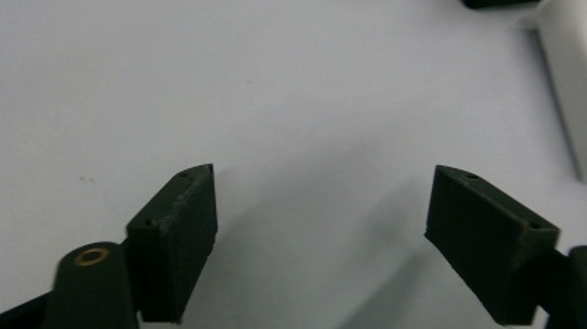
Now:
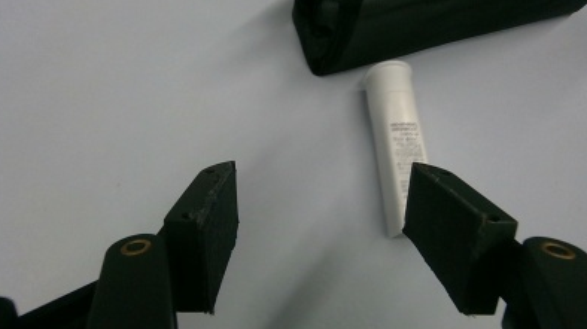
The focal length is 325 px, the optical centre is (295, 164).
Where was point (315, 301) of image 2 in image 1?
hidden
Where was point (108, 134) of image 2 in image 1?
[236, 40]
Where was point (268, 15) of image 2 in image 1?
out of view
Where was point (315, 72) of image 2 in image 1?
[469, 4]
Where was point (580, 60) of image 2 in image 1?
out of view
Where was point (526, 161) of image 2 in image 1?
out of view
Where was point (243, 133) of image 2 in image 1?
[389, 54]
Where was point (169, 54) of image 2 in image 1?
out of view
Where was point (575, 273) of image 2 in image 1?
on the gripper
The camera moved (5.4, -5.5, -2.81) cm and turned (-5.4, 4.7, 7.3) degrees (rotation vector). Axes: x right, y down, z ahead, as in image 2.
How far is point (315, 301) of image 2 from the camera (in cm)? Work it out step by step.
Match in image 1: hidden, so can't triangulate
Depth by eye ≈ 14.8 cm
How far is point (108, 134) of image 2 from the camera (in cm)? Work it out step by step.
Match in image 1: (236, 40)
Lens distortion: small
With the camera's turn undone = (236, 40) rotated by (5.4, -4.7, -7.3) degrees = (187, 11)
Disparity in y = 11 − 134 = -123 px
Pixels from centre = 11 − 164 = -153 px
Depth = (focal length × move down − pixels from centre × move ahead) / disparity = (325 × (-5.5) − (-153) × (-2.81)) / (-123) = (-1787.5 − 429.93) / (-123) = -2217.43 / (-123) = 18.0 cm
